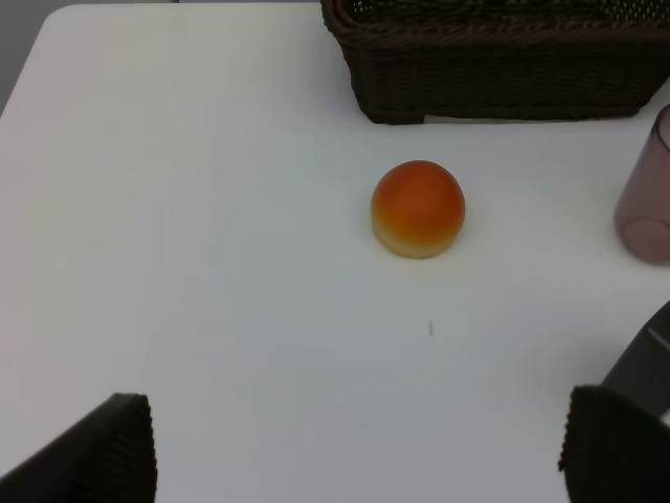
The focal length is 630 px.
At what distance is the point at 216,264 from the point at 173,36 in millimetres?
263

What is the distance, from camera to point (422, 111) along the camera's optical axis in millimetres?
512

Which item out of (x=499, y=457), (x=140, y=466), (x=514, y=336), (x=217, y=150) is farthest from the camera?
(x=217, y=150)

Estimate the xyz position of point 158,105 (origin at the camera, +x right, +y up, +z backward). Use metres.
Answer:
(-0.153, 0.127, -0.539)

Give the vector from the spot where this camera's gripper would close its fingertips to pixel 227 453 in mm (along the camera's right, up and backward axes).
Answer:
(-69, -85, -248)

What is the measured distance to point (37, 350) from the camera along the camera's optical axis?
408 mm

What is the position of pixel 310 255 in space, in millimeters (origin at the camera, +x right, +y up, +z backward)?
(-21, 1, -453)

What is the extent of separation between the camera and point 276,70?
567 millimetres

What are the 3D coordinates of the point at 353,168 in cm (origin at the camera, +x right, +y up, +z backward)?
(1.0, 7.0, -50.2)

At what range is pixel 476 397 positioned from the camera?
393 millimetres

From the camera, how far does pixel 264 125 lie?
528mm

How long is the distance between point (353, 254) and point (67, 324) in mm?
196

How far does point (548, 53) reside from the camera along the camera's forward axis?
45.4 cm

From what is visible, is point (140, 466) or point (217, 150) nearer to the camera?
point (140, 466)

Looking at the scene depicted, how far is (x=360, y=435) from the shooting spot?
0.38 metres

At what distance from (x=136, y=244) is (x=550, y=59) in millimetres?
324

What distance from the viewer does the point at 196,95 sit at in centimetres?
54.7

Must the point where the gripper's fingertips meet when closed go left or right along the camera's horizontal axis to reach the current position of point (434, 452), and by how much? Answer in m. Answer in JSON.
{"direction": "right", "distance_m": 0.052}

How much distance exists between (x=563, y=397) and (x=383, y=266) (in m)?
0.14

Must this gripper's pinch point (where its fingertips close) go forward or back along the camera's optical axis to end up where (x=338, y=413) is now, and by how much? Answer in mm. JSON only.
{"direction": "forward", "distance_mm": 263}

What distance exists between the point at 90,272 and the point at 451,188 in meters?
0.26

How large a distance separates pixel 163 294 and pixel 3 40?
15.01 inches

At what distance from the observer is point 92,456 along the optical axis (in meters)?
0.10

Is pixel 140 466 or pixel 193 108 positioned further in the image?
pixel 193 108

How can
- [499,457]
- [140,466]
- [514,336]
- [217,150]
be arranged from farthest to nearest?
[217,150]
[514,336]
[499,457]
[140,466]

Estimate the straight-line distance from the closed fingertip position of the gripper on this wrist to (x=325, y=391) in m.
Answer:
0.28

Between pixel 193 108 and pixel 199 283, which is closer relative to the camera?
pixel 199 283
